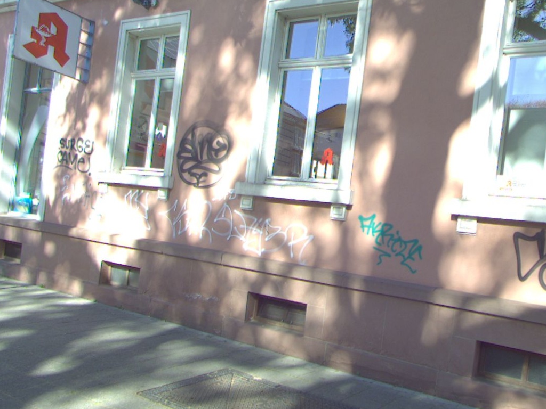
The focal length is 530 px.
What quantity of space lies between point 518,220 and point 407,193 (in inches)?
41.4

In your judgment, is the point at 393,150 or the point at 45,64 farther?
the point at 45,64

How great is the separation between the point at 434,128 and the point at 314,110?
1.49 metres

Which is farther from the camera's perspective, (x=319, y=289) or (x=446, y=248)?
(x=319, y=289)

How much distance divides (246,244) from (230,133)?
1230 mm

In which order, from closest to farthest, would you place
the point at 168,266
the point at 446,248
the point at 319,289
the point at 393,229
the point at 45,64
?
1. the point at 446,248
2. the point at 393,229
3. the point at 319,289
4. the point at 168,266
5. the point at 45,64

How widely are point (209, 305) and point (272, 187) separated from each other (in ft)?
4.90

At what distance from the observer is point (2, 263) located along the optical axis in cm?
873

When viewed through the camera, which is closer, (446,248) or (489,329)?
(489,329)

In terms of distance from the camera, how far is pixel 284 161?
6265 millimetres

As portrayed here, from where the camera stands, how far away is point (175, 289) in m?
6.35

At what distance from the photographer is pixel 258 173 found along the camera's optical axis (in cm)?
591

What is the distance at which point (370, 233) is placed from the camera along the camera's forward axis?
4904mm

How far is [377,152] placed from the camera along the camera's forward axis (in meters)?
4.95

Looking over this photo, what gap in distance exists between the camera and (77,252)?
301 inches

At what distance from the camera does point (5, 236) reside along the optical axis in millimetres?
8780

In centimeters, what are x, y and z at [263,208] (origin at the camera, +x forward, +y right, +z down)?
(574, -8, 5)

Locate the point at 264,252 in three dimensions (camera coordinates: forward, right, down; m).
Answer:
(5.68, -0.08, 0.50)

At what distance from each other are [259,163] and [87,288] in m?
3.11

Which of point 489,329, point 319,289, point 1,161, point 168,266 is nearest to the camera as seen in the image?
point 489,329

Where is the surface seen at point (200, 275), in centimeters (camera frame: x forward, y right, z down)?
(614, -81, 78)

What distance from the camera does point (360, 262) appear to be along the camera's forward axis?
4952 millimetres

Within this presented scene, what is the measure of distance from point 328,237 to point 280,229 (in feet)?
2.05
